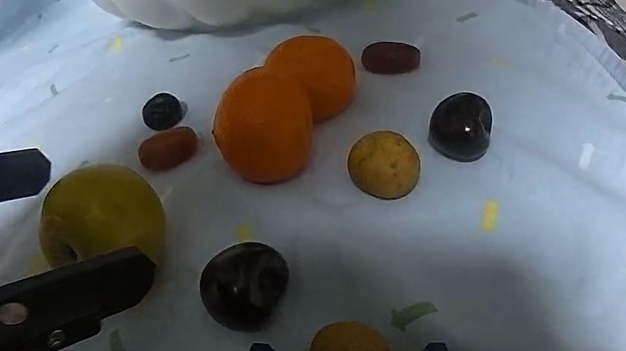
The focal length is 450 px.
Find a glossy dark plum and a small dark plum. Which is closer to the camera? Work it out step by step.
Glossy dark plum: at (459, 126), depth: about 17.5 cm
Small dark plum: at (164, 111), depth: about 21.6 cm
Compare the depths: 17.5 < 21.6
Closer to the camera: glossy dark plum
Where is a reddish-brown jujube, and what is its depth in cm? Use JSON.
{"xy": [391, 56], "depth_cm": 22.7}
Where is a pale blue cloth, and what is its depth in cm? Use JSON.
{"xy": [559, 316], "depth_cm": 13.1}
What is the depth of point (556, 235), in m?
0.154
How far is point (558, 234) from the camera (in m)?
0.155
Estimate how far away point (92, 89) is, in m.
0.259
